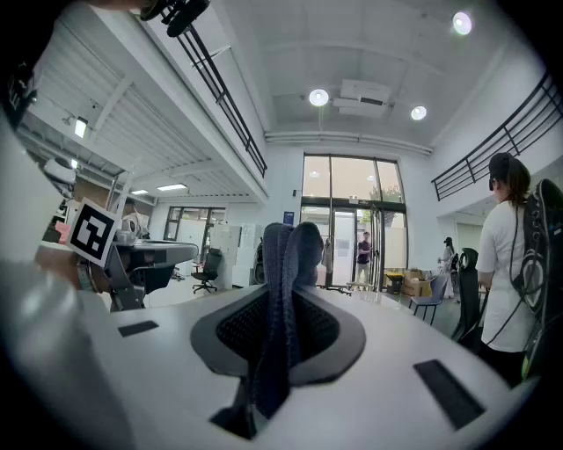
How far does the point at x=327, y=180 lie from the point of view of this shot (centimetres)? I'd say 389.4 centimetres.
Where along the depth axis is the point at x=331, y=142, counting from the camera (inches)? The depth is 148.4 inches.
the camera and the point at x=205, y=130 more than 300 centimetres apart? no
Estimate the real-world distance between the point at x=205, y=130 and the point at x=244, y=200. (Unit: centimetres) approx 259.3 centimetres
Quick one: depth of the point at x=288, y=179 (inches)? It's about 152.4 inches away.
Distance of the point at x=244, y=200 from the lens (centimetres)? Its depth is about 391.8 centimetres.
